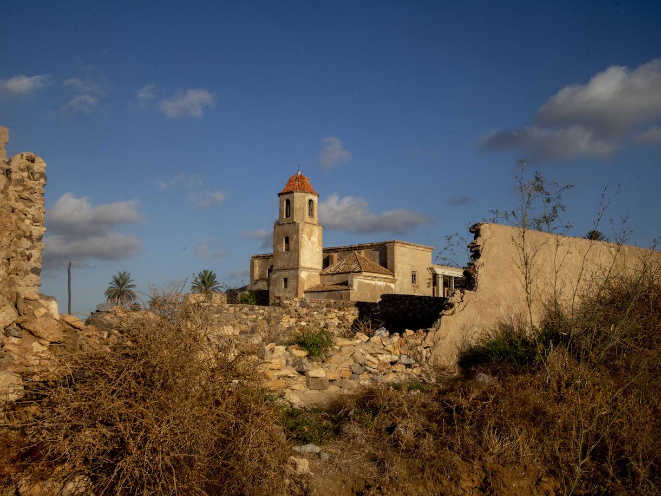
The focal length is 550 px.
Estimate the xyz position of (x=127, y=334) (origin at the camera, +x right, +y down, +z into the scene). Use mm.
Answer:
(-1921, 823, 5119)

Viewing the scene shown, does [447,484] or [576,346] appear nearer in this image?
[447,484]

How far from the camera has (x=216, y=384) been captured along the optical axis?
5.30m

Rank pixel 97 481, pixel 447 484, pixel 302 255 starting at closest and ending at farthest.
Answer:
pixel 97 481
pixel 447 484
pixel 302 255

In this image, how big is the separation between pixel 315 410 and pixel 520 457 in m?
2.45

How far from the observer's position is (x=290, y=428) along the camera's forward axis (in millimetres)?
6193

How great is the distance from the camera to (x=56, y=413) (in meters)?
4.78

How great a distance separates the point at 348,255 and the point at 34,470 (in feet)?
107

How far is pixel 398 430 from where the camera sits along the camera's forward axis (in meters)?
6.19

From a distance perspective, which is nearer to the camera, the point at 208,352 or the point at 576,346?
the point at 208,352

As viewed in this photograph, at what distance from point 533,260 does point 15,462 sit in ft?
27.5

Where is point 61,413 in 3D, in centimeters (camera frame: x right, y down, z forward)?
(-236, 146, 474)

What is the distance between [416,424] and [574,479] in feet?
5.54

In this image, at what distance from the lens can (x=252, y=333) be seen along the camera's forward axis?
36.8 ft

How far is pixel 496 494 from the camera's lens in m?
5.42

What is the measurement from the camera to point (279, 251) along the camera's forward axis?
119 feet

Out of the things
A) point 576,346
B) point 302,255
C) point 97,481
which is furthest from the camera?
point 302,255

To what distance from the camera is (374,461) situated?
5.74 meters

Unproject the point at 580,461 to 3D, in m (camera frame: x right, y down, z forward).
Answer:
(2.30, 1.97, 5.10)

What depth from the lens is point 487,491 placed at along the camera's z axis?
546 cm

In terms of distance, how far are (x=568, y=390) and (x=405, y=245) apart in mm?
29599

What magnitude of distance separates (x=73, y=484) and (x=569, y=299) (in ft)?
29.5

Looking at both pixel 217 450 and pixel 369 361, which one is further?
pixel 369 361
